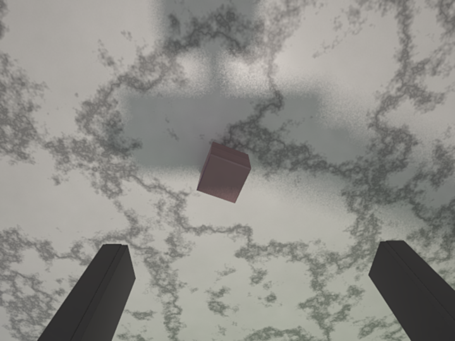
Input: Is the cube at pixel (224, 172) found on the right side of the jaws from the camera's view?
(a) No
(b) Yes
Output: (a) No
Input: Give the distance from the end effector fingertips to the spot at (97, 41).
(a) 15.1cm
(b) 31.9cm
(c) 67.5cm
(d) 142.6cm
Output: (a) 15.1cm
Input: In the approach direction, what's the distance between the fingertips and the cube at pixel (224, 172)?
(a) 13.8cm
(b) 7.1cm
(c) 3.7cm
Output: (b) 7.1cm
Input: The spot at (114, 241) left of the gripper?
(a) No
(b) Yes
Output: (b) Yes
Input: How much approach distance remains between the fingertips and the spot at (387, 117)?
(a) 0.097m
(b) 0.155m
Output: (a) 0.097m
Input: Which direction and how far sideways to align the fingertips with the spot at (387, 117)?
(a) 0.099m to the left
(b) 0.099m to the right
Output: (b) 0.099m to the right
